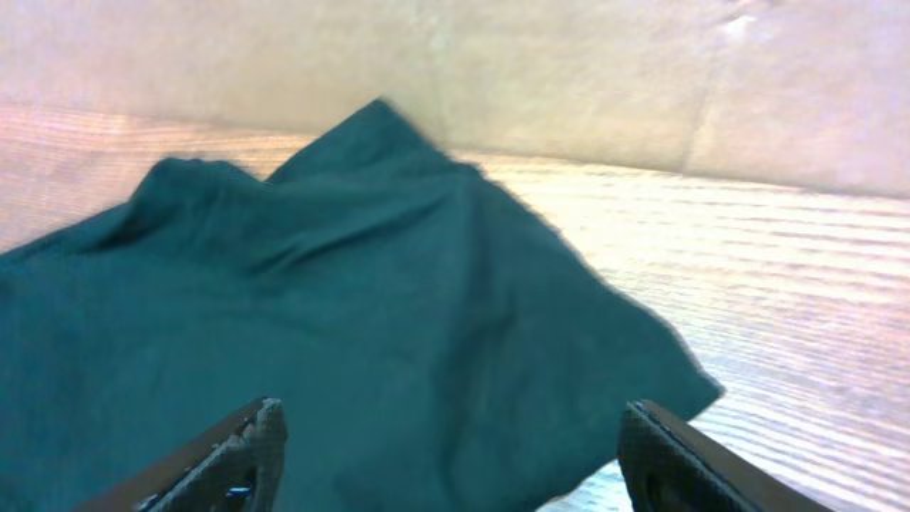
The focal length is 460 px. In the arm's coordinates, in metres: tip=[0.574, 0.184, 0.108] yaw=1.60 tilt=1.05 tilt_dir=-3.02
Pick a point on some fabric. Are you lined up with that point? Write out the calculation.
Fabric: pixel (356, 289)
Going straight down, the gripper lands at: (491, 499)
Error right in the picture: about -0.070 m
Error up in the picture: about 0.104 m
Picture right, in the arm's axes = (cos(yaw), sin(yaw)) = (cos(1.60), sin(1.60)) = (-0.029, 1.000)
Picture up, in the arm's axes = (-sin(yaw), cos(yaw)) = (-1.000, -0.029)
Move = error right * picture right + error up * picture up = -0.070 * (-0.029, 1.000) + 0.104 * (-1.000, -0.029) = (-0.102, -0.073) m
Target = tip + move = (0.574, 0.184) + (-0.102, -0.073) = (0.472, 0.111) m
Length of the move = sqrt((-0.102)^2 + (-0.073)^2) = 0.125 m
Lined up (within 0.02 m)? 0.125 >= 0.02, so no
